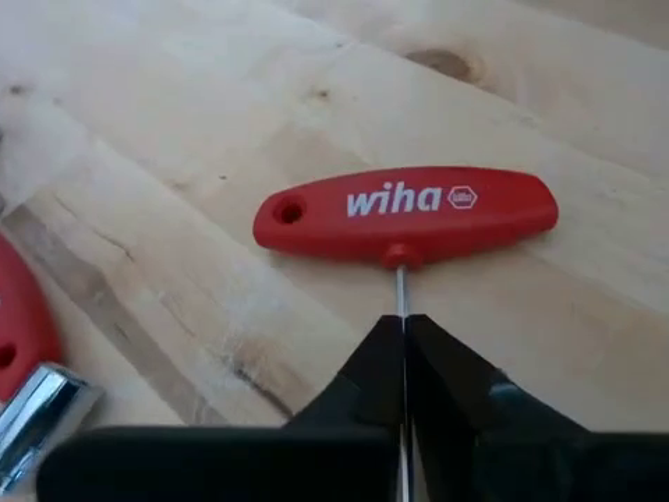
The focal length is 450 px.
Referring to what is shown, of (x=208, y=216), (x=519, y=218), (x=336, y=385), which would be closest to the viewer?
(x=336, y=385)

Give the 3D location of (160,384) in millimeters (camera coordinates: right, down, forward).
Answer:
(-37, 28, 97)

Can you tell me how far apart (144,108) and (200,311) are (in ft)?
0.221

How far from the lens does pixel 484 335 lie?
89mm

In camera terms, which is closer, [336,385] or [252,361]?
[336,385]

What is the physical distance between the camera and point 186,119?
0.128m

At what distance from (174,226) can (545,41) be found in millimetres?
108

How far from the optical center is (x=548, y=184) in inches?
3.91

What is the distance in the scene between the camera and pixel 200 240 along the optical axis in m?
0.111

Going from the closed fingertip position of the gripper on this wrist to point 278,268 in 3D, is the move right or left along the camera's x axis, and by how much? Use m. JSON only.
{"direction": "left", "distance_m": 0.030}

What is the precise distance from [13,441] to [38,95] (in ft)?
0.341

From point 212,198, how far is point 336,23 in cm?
6.5

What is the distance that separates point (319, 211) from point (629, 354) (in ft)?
0.223

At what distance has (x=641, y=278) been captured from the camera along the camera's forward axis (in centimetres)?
8.7

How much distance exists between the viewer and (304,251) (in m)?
0.101

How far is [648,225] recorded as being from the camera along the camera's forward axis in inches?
3.58

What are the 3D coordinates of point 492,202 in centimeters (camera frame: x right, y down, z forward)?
(3.3, -1.0, 9.3)

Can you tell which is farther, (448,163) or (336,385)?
(448,163)

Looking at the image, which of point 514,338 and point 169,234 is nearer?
point 514,338

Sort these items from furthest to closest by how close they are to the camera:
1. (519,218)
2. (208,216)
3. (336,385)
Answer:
1. (208,216)
2. (519,218)
3. (336,385)

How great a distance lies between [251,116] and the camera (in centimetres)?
12.4

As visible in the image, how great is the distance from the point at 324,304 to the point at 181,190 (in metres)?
0.050

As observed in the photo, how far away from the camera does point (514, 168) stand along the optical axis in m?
0.103

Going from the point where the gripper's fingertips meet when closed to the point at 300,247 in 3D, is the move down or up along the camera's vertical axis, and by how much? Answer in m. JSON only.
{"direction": "up", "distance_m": 0.020}

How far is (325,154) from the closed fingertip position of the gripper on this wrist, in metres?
0.048

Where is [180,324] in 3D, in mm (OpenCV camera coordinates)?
(-34, 16, 103)

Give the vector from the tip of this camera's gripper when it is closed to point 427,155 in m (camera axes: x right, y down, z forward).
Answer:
(0.006, -0.042, 0.001)
